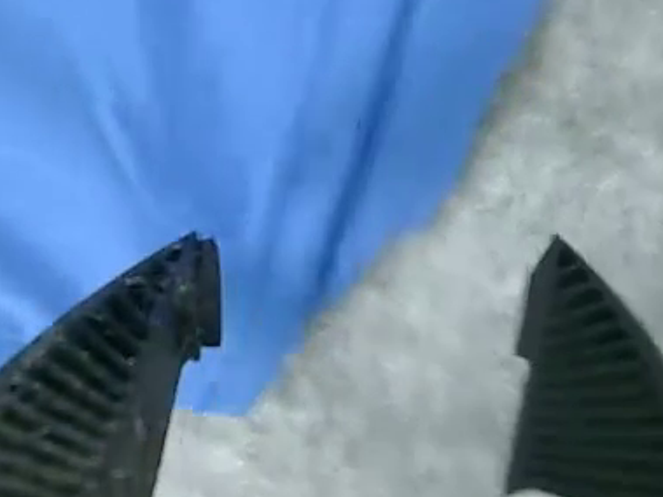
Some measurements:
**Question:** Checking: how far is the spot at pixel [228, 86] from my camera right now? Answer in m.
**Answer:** 0.157 meters

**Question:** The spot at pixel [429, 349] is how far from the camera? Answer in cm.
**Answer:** 19.0 centimeters

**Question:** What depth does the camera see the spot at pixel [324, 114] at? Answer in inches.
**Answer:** 6.4 inches

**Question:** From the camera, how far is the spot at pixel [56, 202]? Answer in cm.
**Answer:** 16.6 centimeters

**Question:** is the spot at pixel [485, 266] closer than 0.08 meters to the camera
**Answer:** no

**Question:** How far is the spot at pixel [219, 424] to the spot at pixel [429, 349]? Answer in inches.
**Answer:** 2.1 inches

